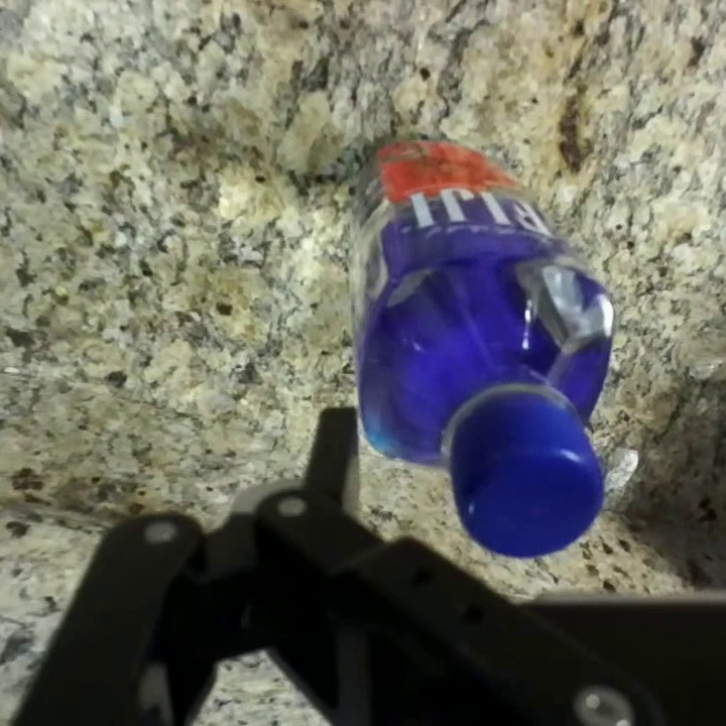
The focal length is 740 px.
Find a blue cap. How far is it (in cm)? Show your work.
Pixel: (525, 467)
Edge pixels: (516, 392), (537, 556)
Apparent span = sqrt((537 - 516)^2 + (556 - 392)^2) = 165 px
Physical span ≈ 3.4 cm
Distance from the camera = focal length * physical span / apparent span = 740 * 3.4 / 165 = 15.2 cm
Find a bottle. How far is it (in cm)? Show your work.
Pixel: (481, 304)
Edge pixels: (355, 348), (610, 348)
Apparent span = 610 - 355 = 255 px
Physical span ≈ 6.4 cm
Distance from the camera = focal length * physical span / apparent span = 740 * 6.4 / 255 = 18.6 cm
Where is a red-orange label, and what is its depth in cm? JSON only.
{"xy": [427, 167], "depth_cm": 23.8}
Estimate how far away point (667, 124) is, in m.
0.29
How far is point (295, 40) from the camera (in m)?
0.27
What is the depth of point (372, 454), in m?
0.36
